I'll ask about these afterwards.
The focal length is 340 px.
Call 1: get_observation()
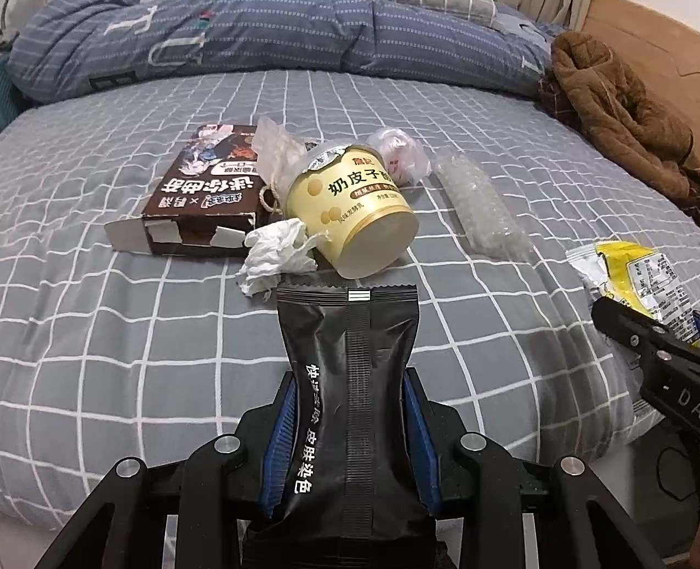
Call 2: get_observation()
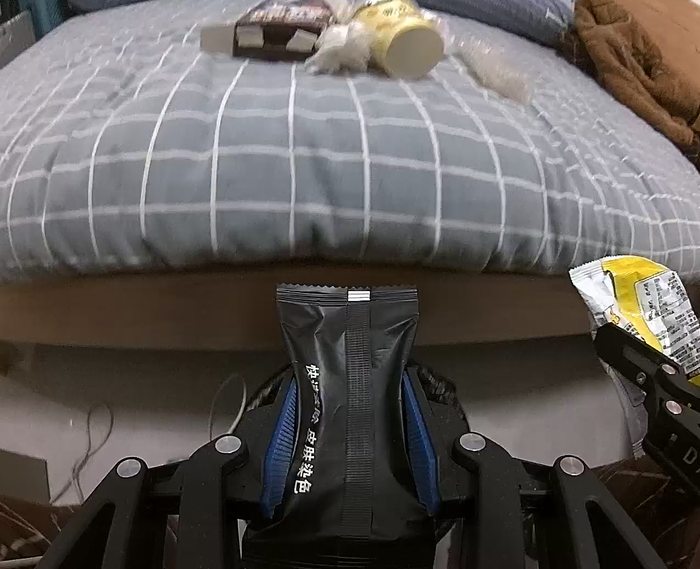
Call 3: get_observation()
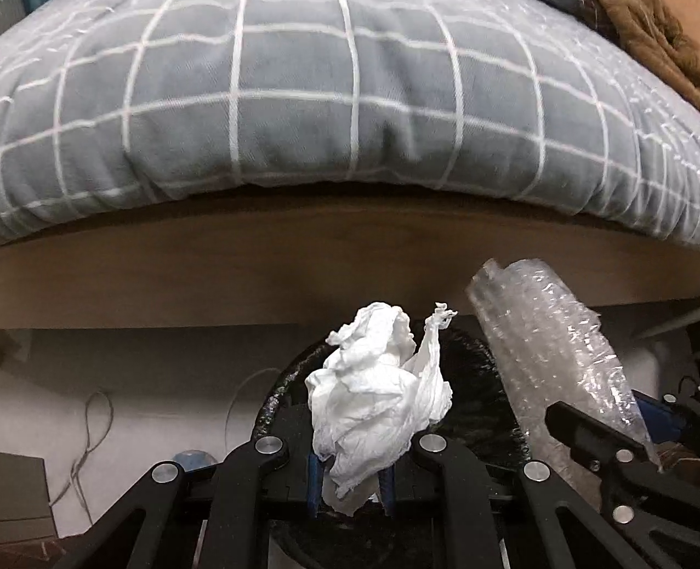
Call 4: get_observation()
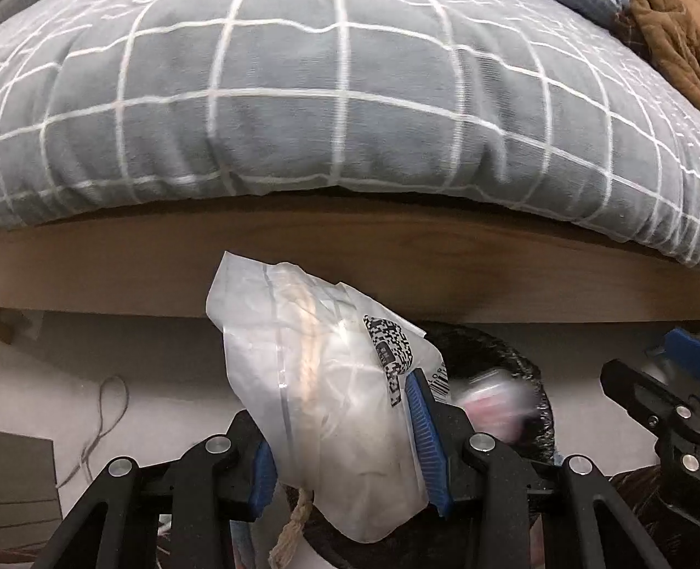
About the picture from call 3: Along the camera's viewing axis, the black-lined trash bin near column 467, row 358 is 33.5 centimeters out.
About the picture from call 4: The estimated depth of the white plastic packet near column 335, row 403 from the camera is 8.4 centimeters.
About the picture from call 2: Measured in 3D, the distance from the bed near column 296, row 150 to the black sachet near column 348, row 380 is 14.7 centimeters.
